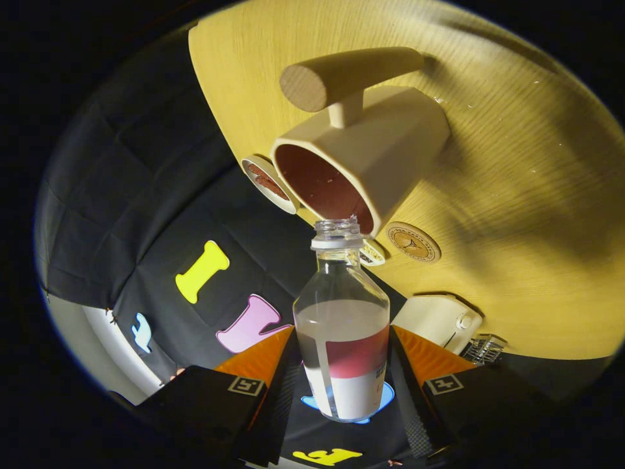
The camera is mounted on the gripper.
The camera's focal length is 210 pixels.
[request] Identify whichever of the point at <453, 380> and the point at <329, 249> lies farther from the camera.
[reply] point at <329, 249>
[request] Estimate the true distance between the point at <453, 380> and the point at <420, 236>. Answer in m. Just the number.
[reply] 0.23
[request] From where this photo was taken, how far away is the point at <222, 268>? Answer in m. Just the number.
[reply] 0.76
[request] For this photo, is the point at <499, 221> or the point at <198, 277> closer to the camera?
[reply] point at <499, 221>
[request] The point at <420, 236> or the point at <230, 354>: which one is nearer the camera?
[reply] point at <420, 236>
